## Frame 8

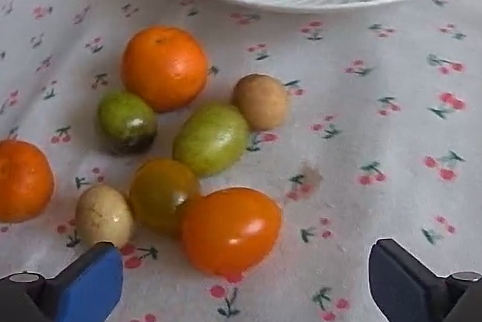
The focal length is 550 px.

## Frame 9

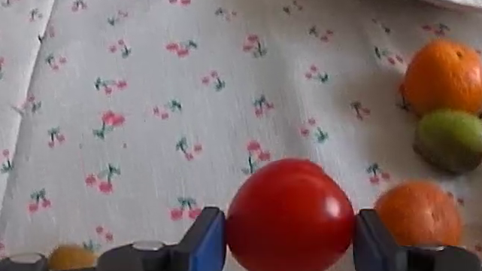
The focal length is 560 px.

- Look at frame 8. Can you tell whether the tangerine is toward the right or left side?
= left
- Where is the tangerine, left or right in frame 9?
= right
